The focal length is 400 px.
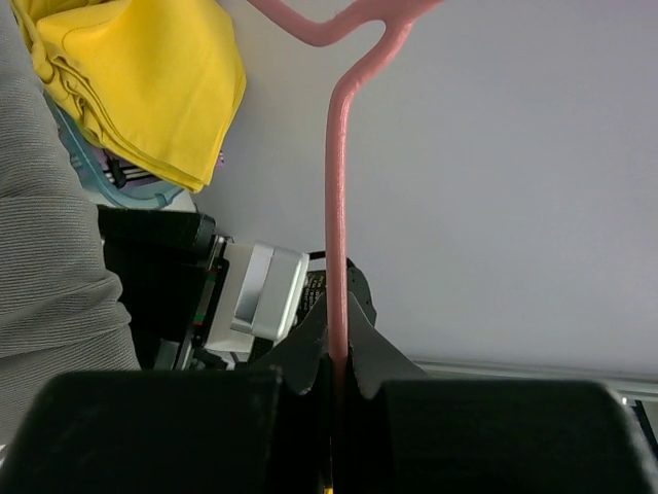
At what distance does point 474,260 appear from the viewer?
0.652 meters

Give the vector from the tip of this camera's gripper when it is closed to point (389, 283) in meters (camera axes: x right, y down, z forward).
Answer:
(0.098, 0.046, 0.578)

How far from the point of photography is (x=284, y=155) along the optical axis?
0.656 metres

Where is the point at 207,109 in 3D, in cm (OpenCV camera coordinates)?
(-16.5, -17.9, 51.9)

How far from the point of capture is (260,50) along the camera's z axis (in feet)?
1.900

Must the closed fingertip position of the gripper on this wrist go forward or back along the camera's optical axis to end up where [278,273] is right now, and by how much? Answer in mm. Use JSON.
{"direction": "forward", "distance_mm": 32}

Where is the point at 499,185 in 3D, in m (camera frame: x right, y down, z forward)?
(0.238, -0.089, 0.577)

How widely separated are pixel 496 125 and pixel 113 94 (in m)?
0.472

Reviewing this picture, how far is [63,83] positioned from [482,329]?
69.6cm

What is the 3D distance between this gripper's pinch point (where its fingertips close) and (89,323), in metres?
0.114

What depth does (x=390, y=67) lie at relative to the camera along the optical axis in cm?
53.8

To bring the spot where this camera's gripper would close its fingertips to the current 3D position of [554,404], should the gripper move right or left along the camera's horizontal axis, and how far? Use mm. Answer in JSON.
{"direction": "right", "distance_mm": 16}

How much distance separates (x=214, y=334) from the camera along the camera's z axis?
20.9 centimetres

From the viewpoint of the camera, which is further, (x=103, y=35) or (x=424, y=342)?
(x=424, y=342)

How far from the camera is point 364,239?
0.692 m

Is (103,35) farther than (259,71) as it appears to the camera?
No

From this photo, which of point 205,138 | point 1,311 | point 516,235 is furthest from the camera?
point 516,235

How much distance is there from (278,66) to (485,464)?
62.8cm

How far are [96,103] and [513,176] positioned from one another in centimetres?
52.2

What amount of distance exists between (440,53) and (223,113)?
11.54 inches

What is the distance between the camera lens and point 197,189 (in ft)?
1.773

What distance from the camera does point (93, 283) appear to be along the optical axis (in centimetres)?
18.0

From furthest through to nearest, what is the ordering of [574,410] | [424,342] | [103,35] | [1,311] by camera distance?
[424,342] > [103,35] > [1,311] > [574,410]

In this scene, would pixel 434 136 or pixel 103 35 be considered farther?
pixel 434 136

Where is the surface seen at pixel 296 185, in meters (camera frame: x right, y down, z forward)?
(-0.063, -0.104, 0.678)

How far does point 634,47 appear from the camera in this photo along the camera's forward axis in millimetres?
453

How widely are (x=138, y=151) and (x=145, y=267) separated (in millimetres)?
297
